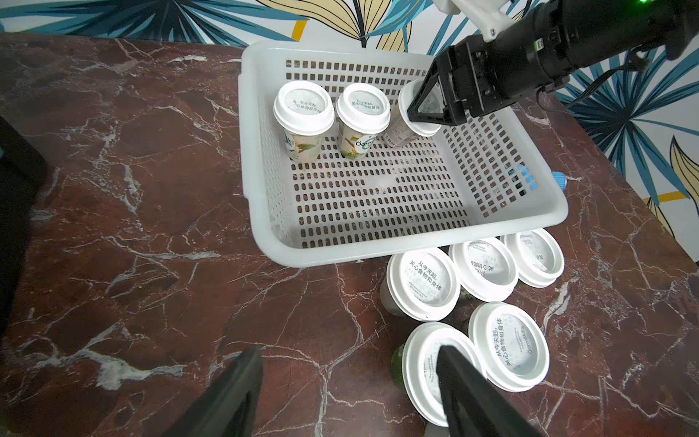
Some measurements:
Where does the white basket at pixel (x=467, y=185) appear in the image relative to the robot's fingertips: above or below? Above.
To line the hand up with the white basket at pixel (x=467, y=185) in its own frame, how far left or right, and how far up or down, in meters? Right 0.189 meters, then down 0.046 meters.
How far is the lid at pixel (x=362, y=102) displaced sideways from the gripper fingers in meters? Right 0.019 meters.
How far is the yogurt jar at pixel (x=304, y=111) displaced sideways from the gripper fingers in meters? Left 0.054 meters.
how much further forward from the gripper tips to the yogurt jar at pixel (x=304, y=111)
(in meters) 0.261 meters.
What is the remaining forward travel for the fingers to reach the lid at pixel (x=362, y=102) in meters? 0.292 meters.
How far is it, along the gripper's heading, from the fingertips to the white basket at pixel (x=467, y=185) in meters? 0.307 meters.
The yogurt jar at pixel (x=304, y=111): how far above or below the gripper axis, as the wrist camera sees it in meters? Up 0.061 meters.
